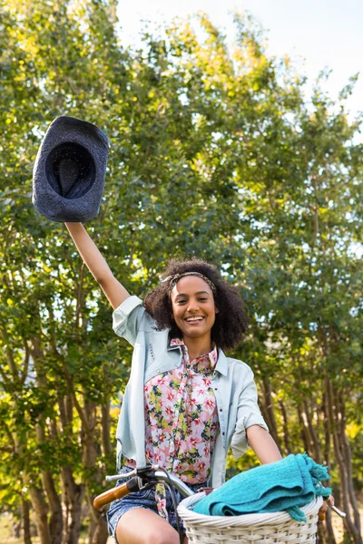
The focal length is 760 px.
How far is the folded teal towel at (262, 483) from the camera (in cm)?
214.3
